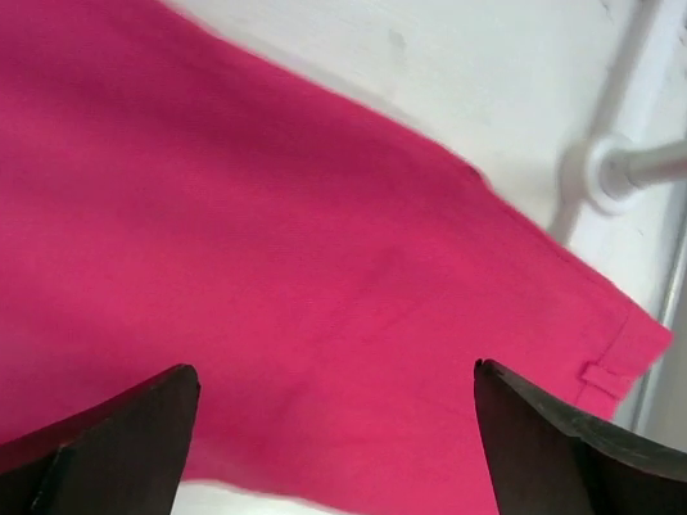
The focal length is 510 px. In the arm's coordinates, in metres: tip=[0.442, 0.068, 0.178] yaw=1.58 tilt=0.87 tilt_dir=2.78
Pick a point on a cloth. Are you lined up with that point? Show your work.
Cloth: pixel (262, 240)
Going straight down, the gripper lands at: (245, 323)
Gap right in the image ≈ 0.009 m
Gap up in the image ≈ 0.045 m
Image right, in the arm's axes = (cos(yaw), sin(yaw)) = (cos(1.58), sin(1.58)) = (-0.009, 1.000)
Image up, in the arm's axes = (-sin(yaw), cos(yaw)) = (-1.000, -0.009)
Move = gap right × image right + gap up × image up = 0.009 × (-0.009, 1.000) + 0.045 × (-1.000, -0.009) = (-0.045, 0.009) m
Target = tip + move = (0.442, 0.068) + (-0.045, 0.009) = (0.397, 0.077) m
Distance to move = √((-0.045)² + 0.009²) = 0.046 m
Lined up (within 0.02 m)? 0.046 ≥ 0.02, so no
